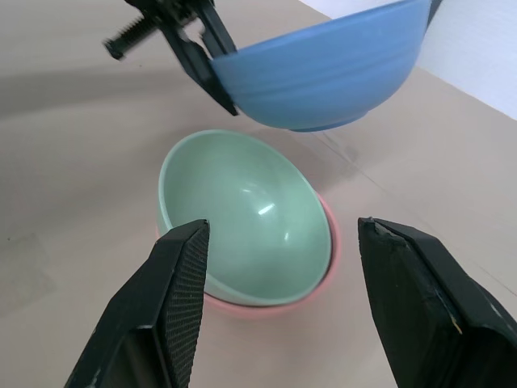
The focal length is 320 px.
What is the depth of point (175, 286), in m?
0.07
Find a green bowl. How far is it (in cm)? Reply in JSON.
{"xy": [241, 210], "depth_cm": 25.9}
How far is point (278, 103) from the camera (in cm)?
18.5
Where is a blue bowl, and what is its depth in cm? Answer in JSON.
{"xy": [322, 69], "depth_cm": 16.5}
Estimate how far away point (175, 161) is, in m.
0.22
